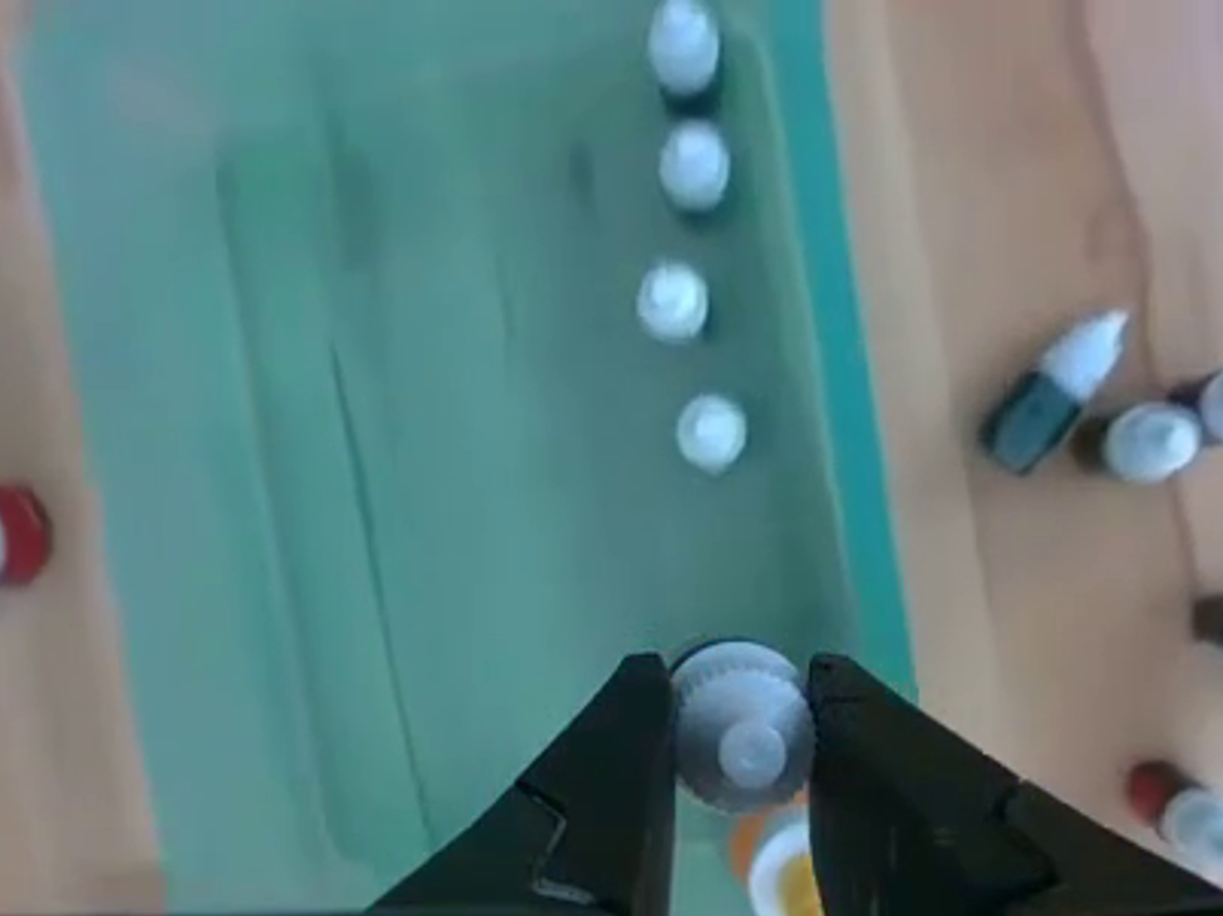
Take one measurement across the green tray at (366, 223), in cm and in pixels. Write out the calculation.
Real size ≈ 23.7 cm
Edges: (92, 470), (863, 361)
Size in the image = √((863 − 92)² + (470 − 361)²) = 779 px
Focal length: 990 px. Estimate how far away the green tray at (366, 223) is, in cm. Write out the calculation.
Distance = focal length × real size / size in the image = 990 × 23.7 / 779 = 30.1 cm
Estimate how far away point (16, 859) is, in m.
0.317
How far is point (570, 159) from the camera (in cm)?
28.5
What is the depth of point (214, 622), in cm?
30.5
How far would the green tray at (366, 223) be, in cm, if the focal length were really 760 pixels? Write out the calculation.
Distance = focal length × real size / size in the image = 760 × 23.7 / 779 = 23.1 cm
